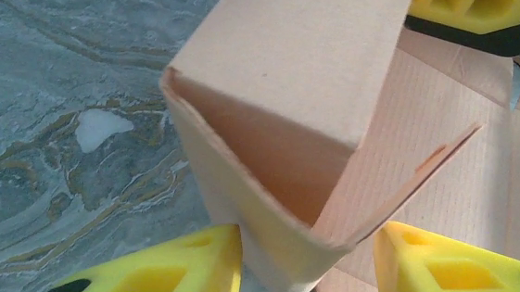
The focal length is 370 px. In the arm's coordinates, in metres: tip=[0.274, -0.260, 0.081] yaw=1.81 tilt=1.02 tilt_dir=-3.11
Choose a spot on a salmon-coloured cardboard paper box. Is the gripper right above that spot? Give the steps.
Salmon-coloured cardboard paper box: at (306, 119)
Spot straight below the gripper: (254, 272)
Error right in the picture ≈ -0.012 m (measured in the arm's xy plane; from this camera angle, the point appears right of the landing spot)
Error up in the picture ≈ 0.013 m
Picture right, in the arm's axes = (cos(yaw), sin(yaw)) = (cos(1.81), sin(1.81)) = (-0.237, 0.972)
Picture up, in the arm's axes = (-sin(yaw), cos(yaw)) = (-0.972, -0.237)
Move = error right × picture right + error up × picture up = -0.012 × (-0.237, 0.972) + 0.013 × (-0.972, -0.237) = (-0.010, -0.015) m
Goal = tip + move = (0.274, -0.260) + (-0.010, -0.015) = (0.264, -0.275) m
Distance to move = √((-0.010)² + (-0.015)²) = 0.018 m
Lined up (within 0.02 m)? 0.018 < 0.02, so yes
